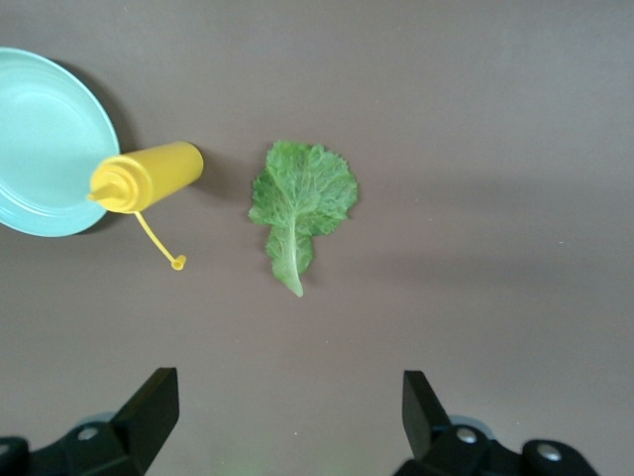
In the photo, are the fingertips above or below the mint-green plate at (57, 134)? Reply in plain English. In the photo, the fingertips are below the mint-green plate at (57, 134).
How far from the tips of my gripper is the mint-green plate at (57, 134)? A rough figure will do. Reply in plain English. The mint-green plate is located 42 cm from the end effector's fingertips.
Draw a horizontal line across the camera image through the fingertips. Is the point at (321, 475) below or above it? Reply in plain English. The point at (321, 475) appears below the fingertips in the camera image.
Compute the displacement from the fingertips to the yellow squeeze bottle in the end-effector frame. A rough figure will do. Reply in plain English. The fingertips will meet the yellow squeeze bottle after a gripper-frame move of 13 cm to the left, 9 cm up and 14 cm forward.
